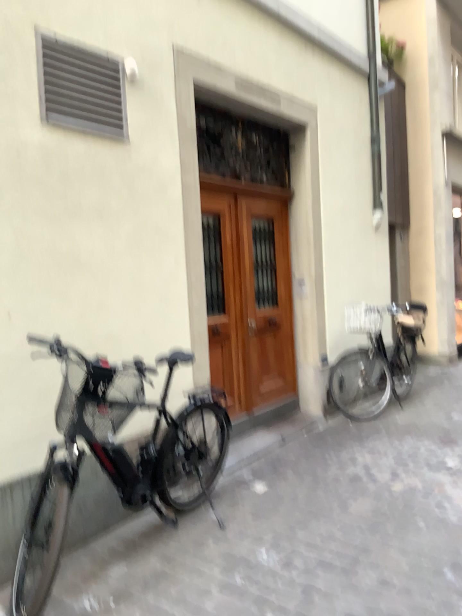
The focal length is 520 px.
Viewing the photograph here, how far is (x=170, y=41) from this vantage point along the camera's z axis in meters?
3.52

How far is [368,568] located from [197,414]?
1.50 meters

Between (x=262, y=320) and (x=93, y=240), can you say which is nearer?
(x=93, y=240)

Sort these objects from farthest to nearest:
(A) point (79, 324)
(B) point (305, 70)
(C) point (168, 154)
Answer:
1. (B) point (305, 70)
2. (C) point (168, 154)
3. (A) point (79, 324)

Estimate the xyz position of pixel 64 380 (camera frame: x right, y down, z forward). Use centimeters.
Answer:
(-90, 40, 279)

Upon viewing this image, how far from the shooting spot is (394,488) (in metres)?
3.52

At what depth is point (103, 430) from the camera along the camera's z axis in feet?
9.77

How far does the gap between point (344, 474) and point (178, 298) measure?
176cm

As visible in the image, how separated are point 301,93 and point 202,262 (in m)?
2.12

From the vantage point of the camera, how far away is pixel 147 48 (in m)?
3.34

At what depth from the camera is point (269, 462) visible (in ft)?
13.3

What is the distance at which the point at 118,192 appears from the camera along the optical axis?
3.14 metres

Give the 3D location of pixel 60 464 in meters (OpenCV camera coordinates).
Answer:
(-0.74, 0.69, 2.25)

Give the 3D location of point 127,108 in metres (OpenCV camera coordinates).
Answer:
(-0.64, -1.22, 3.20)

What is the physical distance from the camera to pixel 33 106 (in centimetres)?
269

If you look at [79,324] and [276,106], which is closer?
[79,324]

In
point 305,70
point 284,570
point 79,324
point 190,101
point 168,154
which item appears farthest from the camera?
point 305,70

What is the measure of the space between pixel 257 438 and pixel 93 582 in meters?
2.22

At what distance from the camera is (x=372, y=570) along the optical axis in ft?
8.46

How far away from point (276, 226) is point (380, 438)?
216cm

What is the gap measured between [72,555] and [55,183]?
6.53ft

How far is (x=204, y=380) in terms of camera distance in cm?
372

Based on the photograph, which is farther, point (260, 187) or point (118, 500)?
point (260, 187)
